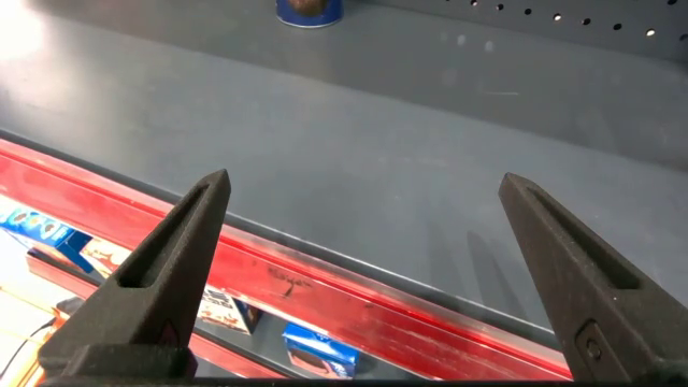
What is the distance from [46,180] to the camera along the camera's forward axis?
9.80 inches

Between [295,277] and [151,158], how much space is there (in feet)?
0.442

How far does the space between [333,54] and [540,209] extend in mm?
276

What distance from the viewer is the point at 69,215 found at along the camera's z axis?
0.856 ft

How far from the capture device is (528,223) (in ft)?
0.366

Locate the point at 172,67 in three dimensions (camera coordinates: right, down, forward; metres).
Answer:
(-0.154, -0.114, 0.316)

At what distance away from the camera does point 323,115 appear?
0.279m

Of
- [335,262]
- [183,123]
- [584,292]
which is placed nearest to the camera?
[584,292]

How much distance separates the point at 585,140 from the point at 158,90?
13.67 inches

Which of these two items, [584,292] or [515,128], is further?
[515,128]

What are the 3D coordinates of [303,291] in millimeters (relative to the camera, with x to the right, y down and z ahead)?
(-23, 59, 209)

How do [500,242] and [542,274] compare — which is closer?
[542,274]

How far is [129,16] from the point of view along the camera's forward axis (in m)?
0.377

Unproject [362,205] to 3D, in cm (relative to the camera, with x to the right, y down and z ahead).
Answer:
(1.3, 0.8, 22.3)

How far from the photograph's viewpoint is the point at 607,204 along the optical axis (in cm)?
23.1

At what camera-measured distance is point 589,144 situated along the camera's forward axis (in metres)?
0.270

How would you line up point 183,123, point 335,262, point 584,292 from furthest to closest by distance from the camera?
point 183,123 → point 335,262 → point 584,292

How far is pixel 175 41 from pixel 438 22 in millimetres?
277

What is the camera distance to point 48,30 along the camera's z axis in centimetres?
35.5

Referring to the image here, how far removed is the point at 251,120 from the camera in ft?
0.893

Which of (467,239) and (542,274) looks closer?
(542,274)

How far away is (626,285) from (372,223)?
0.461 feet

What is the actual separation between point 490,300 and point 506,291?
0.011m
